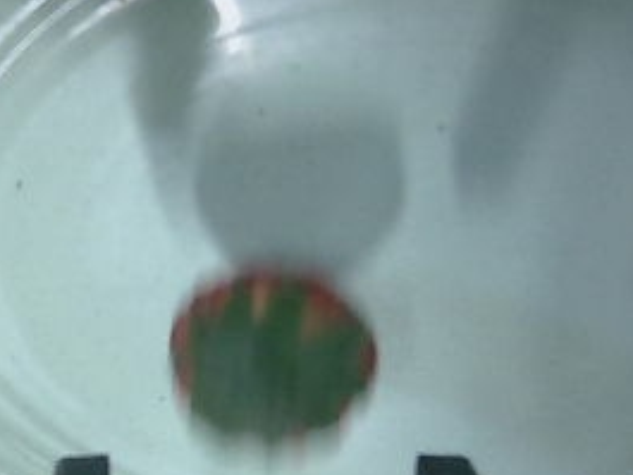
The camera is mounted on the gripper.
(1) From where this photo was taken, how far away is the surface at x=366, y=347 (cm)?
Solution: 19.4 centimeters
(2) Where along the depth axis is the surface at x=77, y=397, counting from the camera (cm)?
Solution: 20.6 centimeters
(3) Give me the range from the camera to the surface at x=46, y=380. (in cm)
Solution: 20.2 centimeters
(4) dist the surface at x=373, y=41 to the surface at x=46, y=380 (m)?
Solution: 0.095 meters
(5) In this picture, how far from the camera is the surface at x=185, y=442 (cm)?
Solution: 21.8 centimeters
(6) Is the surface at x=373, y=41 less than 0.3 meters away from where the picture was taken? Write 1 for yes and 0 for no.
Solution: 1
